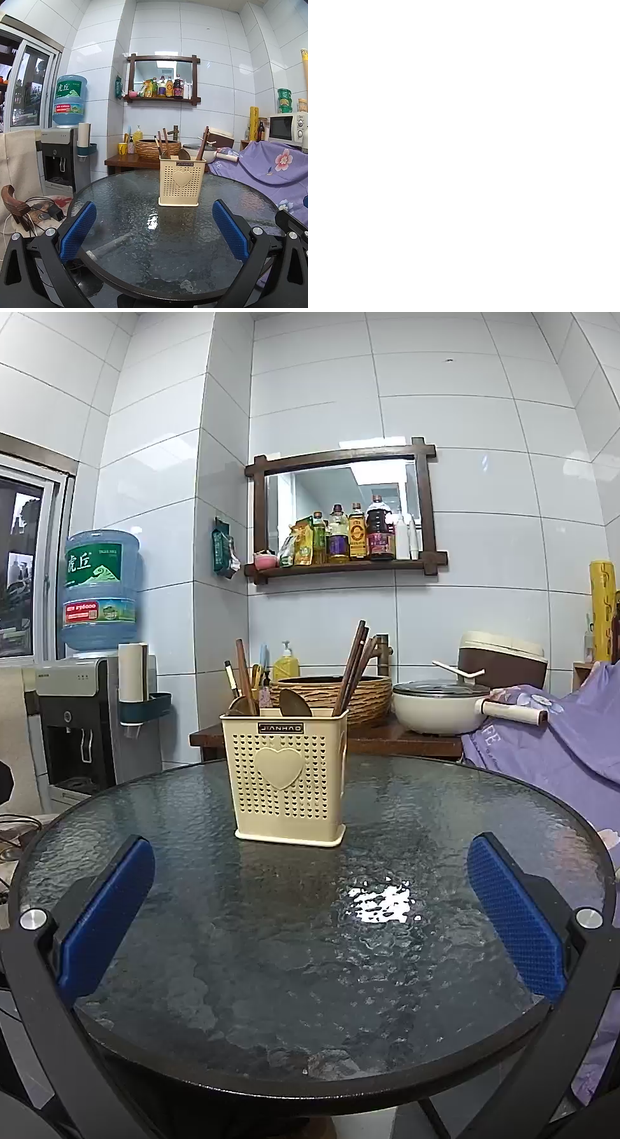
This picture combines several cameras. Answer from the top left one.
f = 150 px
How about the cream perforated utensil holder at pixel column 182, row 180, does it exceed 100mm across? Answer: yep
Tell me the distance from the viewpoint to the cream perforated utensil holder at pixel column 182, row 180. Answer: ~43.4cm
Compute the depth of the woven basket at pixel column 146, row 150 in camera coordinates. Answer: ~108.9cm
